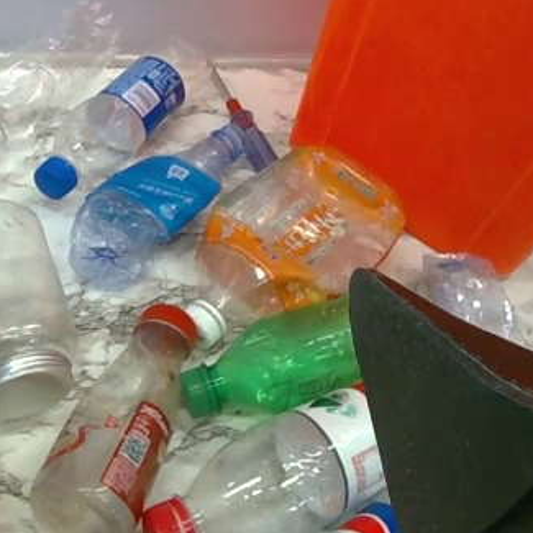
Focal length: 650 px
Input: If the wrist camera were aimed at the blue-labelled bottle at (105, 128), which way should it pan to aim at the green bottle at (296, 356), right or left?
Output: right
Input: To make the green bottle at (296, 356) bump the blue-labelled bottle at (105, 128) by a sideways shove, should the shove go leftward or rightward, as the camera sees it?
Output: leftward
